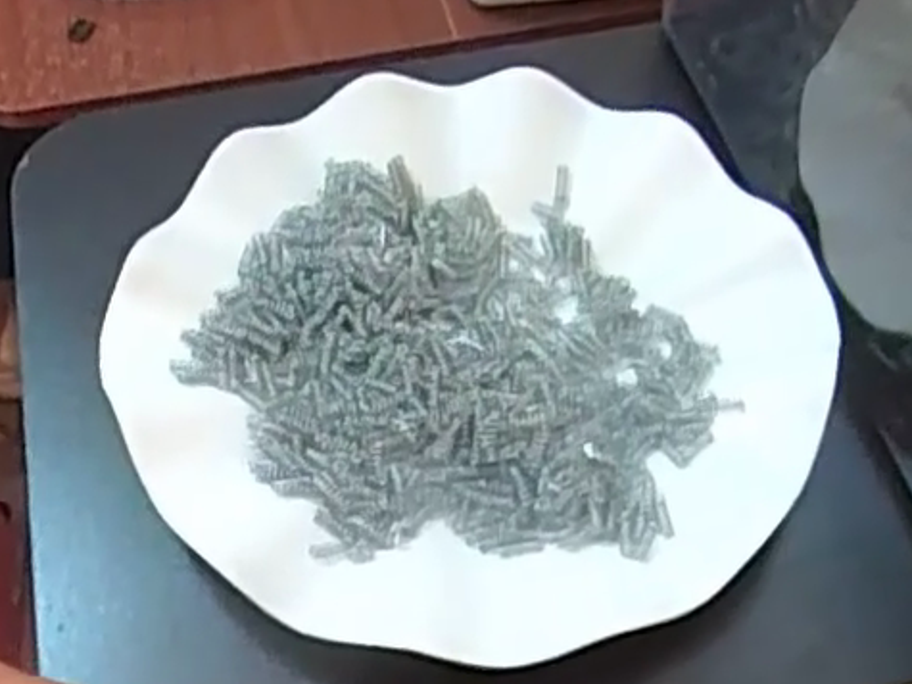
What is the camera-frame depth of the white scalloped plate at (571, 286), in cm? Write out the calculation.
Opposite edges: (98, 366), (840, 366)
Physical size across the view ≈ 20.2 cm
Apparent size = 840 - 98 = 742 px
Focal length ≈ 1190 px
Depth = focal length · physical size / apparent size = 1190 · 20.2 / 742 = 32.4 cm
